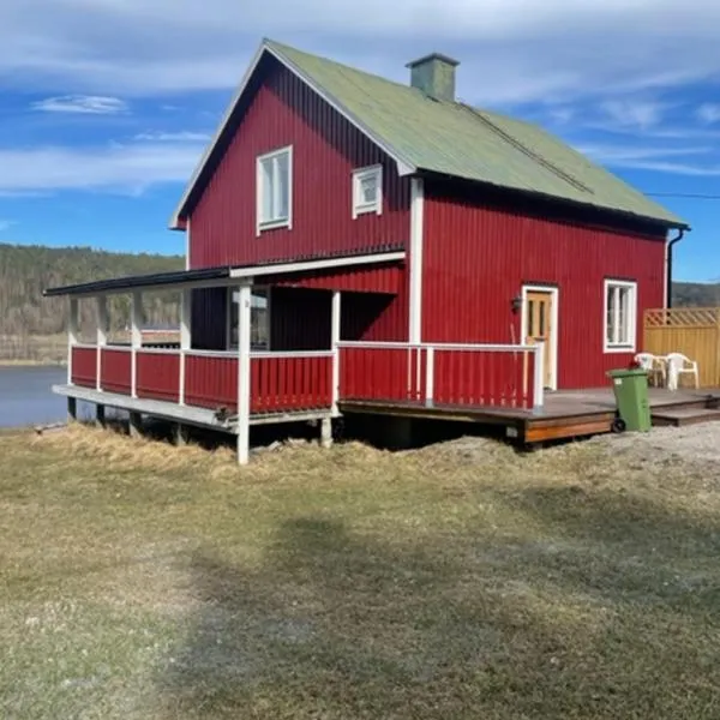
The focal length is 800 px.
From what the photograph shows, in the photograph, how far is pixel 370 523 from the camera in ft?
24.7

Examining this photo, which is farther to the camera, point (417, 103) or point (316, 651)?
point (417, 103)

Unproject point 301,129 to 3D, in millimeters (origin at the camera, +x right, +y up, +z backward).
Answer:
(-1068, 4241, -14703)

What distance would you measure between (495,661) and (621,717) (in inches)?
30.1

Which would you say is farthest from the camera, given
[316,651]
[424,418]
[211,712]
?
[424,418]

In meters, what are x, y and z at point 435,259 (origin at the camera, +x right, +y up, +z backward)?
(1.18, 1.58, -12.62)

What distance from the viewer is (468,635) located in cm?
465

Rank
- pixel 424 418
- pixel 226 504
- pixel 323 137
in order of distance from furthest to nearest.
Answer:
pixel 323 137 → pixel 424 418 → pixel 226 504

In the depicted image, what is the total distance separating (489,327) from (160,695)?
1037 cm

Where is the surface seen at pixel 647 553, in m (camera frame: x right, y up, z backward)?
(2.27, -1.53, -6.34)

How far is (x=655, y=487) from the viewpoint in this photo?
27.8ft

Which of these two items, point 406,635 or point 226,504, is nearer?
point 406,635

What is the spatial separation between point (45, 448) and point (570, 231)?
10.3 metres

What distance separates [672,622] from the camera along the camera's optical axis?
4840 mm

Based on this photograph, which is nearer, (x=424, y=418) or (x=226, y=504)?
(x=226, y=504)

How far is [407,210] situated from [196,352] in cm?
395

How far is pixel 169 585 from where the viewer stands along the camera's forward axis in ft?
18.9

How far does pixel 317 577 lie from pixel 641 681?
8.26 feet

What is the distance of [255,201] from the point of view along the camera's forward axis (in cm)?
1592

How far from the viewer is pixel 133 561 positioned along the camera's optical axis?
6.43 meters

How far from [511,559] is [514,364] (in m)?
4.64

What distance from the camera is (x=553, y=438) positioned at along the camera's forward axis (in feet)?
34.3

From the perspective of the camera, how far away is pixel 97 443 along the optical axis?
534 inches
